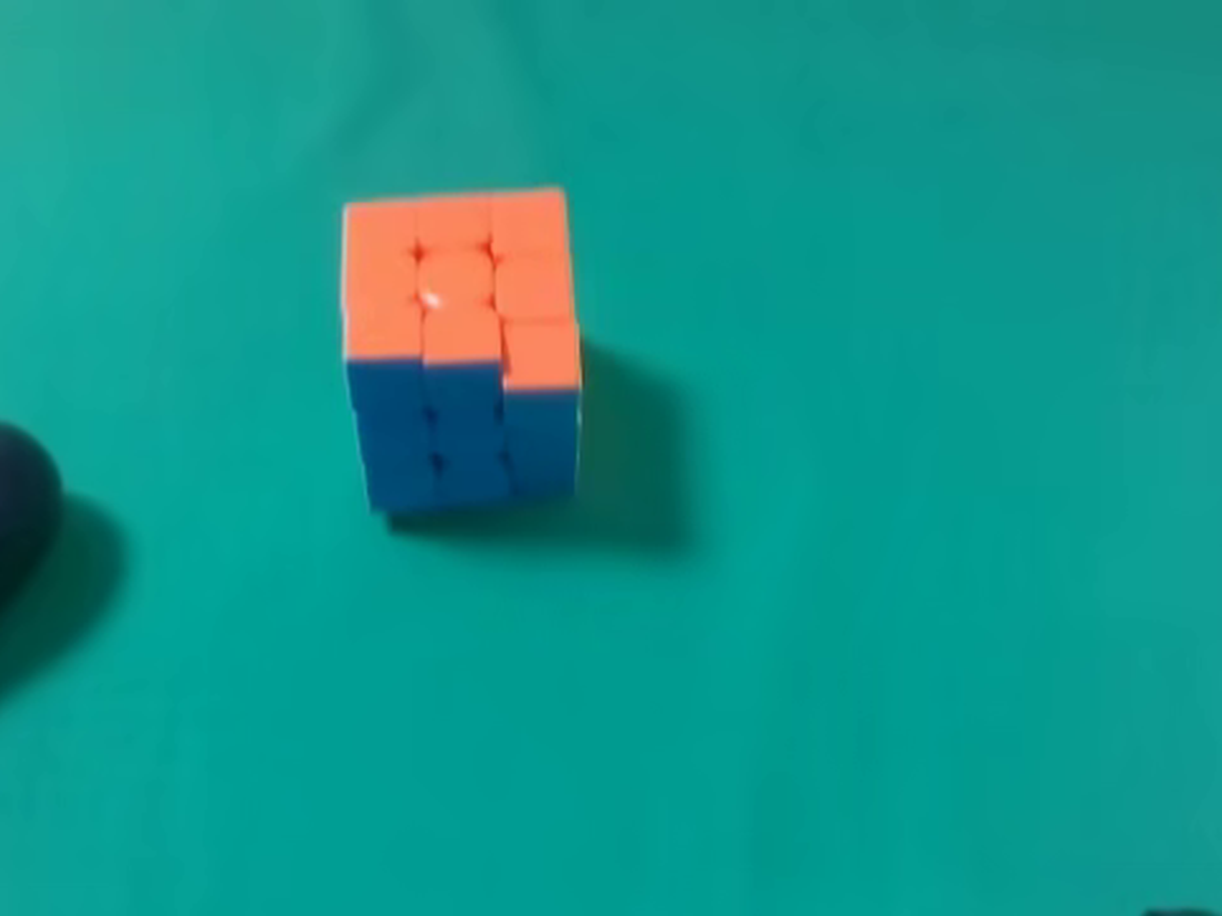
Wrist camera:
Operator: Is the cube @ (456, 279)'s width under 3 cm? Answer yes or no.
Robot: No
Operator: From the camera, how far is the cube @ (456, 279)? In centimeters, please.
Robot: 38.7 cm
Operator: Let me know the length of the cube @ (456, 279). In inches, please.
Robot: 3.2 in
